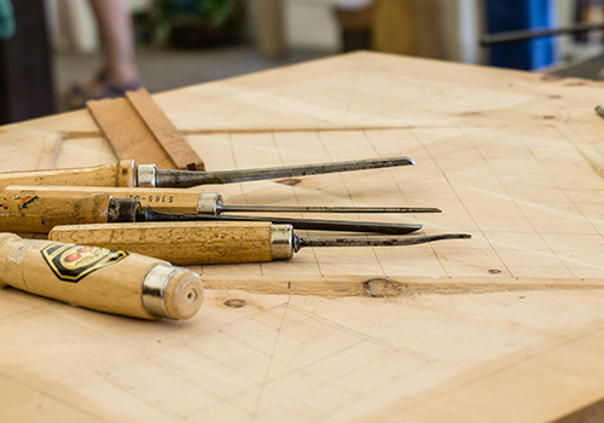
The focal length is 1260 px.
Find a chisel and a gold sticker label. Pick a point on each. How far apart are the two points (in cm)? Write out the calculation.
Chisel: at (215, 241), depth ≈ 66.2 cm
Gold sticker label: at (79, 260), depth ≈ 62.1 cm
Difference in the image plane ≈ 6.5 cm
Depth difference = 66.2 - 62.1 = 4.1 cm
Straight-line distance = √(difference in the image plane² + depth difference²) = √(6.5² + 4.1²) = 7.7 cm
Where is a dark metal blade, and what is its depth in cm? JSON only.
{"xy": [284, 220], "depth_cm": 69.7}
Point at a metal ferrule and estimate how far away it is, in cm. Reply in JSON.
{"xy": [157, 289], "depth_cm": 59.2}
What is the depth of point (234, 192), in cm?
79.5
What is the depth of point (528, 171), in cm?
82.1
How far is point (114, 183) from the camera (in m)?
0.749
